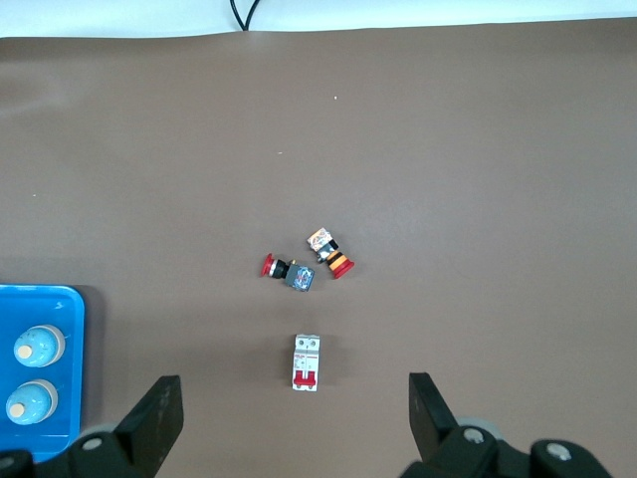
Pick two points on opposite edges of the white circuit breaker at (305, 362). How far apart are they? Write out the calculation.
True size ≈ 7.7 cm
Edge pixels: (304, 391), (307, 335)
Size in the image = √((307 − 304)² + (391 − 335)²) = 56 px
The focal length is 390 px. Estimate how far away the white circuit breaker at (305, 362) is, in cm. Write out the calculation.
Depth = focal length × true size ÷ size in the image = 390 × 7.7 ÷ 56 = 53.6 cm
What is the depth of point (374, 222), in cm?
61.5
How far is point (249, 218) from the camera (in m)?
0.616
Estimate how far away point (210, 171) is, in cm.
61.9
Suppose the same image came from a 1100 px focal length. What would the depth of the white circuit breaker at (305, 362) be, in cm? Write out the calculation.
Depth = focal length × true size ÷ size in the image = 1100 × 7.7 ÷ 56 = 151.2 cm
